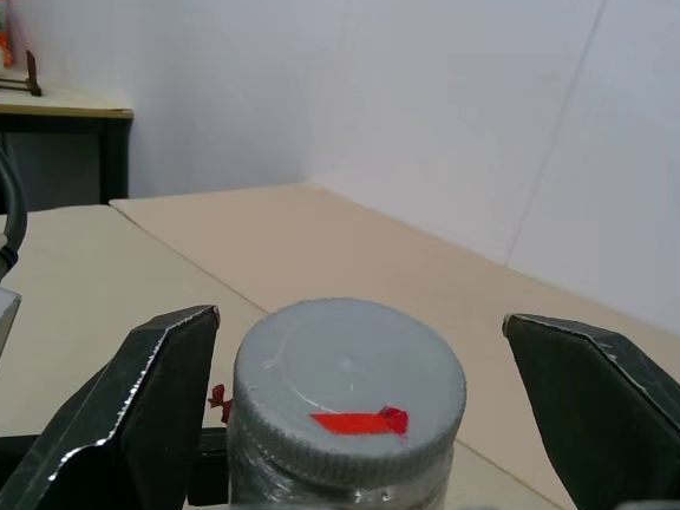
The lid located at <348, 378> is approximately 39 mm in width.
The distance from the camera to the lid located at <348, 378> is 79 mm.
